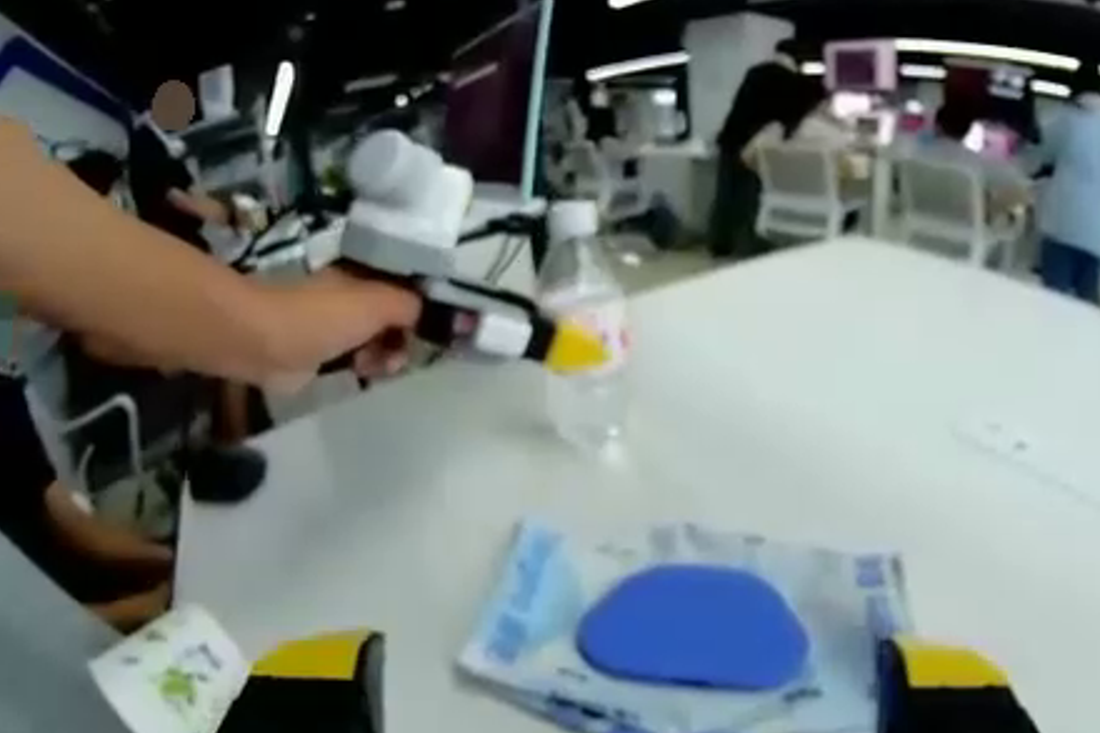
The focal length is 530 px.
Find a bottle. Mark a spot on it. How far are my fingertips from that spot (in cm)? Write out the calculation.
Where the fingertips would meet: at (664, 624), depth ≈ 12.8 cm
Bottle: at (578, 288), depth ≈ 34.0 cm
Ahead = object depth − fingertip depth = 34.0 − 12.8 = 21.2 cm
Right of the fingertips ≈ -3.8 cm
Down from the fingertips ≈ -13.3 cm
Distance = √(ahead² + right² + down²) = √(21.2² + (-3.8)² + (-13.3)²) = 25.3 cm
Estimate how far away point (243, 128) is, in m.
3.061
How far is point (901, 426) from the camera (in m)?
0.387
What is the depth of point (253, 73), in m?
2.941
